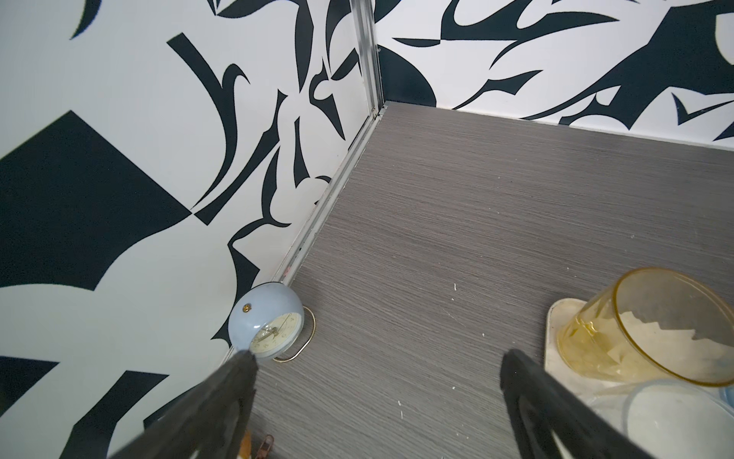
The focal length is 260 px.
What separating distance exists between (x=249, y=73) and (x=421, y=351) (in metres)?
0.40

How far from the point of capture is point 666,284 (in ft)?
0.71

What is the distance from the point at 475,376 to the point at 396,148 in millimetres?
399

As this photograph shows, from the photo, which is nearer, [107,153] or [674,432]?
[674,432]

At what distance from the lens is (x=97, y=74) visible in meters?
0.20

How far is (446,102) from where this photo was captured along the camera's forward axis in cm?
57.8

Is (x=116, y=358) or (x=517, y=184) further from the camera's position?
(x=517, y=184)

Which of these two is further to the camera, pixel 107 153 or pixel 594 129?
pixel 594 129

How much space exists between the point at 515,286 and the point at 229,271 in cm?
41.4

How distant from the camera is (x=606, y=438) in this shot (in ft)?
0.20

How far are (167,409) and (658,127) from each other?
881mm

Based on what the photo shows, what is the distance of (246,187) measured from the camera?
37.5cm

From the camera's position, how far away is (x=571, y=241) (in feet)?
1.25

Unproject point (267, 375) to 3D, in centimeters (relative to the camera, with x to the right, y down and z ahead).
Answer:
(-14.1, 19.3, 34.5)

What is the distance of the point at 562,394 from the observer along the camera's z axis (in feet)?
0.24

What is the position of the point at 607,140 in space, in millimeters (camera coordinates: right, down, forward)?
(436, -141, 474)

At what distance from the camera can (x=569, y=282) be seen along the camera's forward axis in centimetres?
35.2
